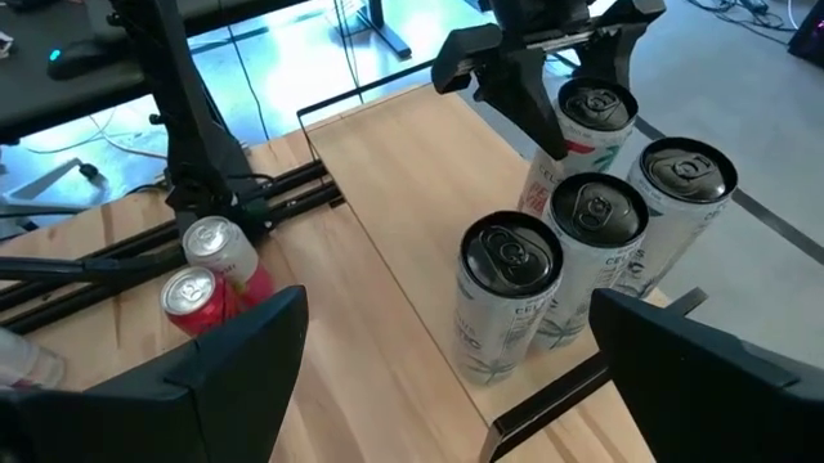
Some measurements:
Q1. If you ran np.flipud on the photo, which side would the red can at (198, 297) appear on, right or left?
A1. Left

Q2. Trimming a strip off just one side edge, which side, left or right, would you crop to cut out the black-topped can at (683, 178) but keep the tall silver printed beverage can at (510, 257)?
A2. Right

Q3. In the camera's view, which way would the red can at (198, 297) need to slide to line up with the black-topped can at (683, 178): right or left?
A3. Right

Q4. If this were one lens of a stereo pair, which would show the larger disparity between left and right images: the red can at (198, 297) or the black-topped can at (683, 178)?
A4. The black-topped can

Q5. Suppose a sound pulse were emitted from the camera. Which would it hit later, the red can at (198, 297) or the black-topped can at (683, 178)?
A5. The red can

